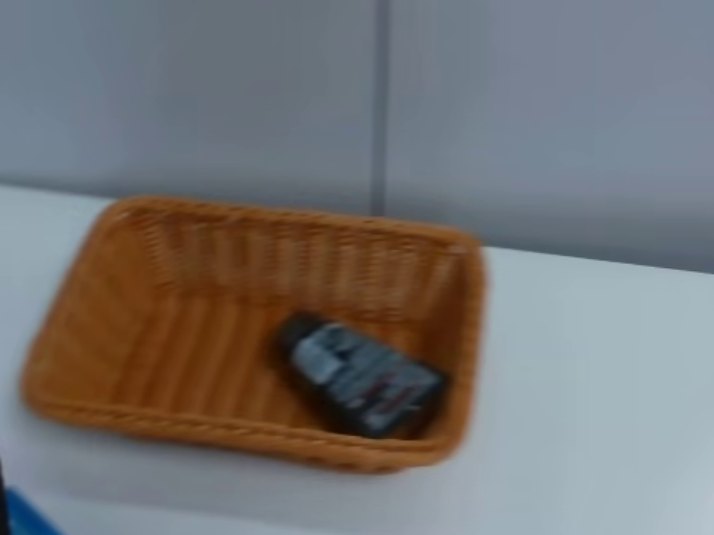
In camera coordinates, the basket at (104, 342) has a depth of 26.6 inches.
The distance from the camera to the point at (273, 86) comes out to 27.9 inches.
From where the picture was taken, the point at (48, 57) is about 28.3 inches away.
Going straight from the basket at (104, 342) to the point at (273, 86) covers 9.1 inches.
